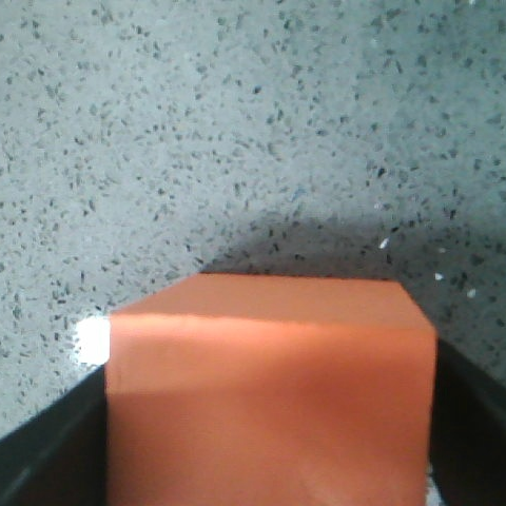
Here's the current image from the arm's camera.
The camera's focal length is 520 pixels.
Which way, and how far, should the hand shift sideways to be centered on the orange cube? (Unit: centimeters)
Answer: Left 0.6 centimeters.
